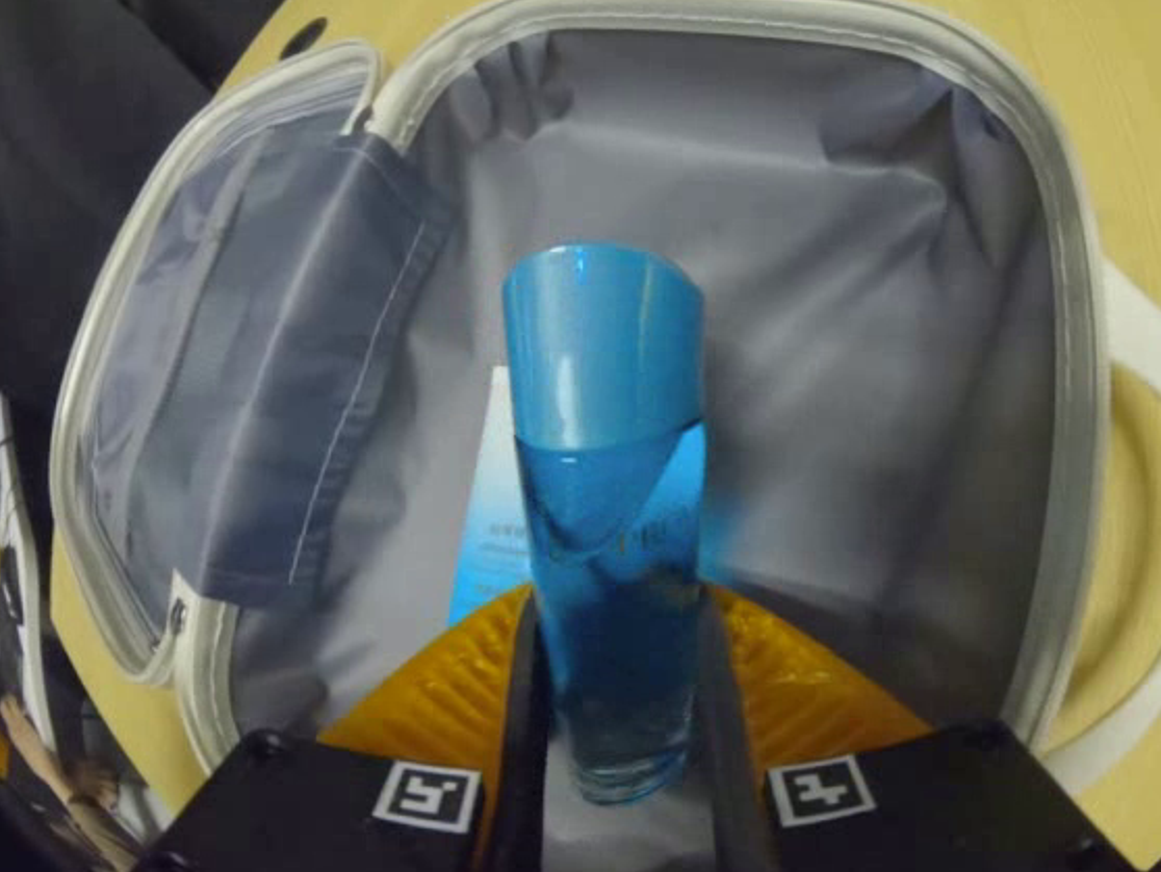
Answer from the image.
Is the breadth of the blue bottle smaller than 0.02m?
no
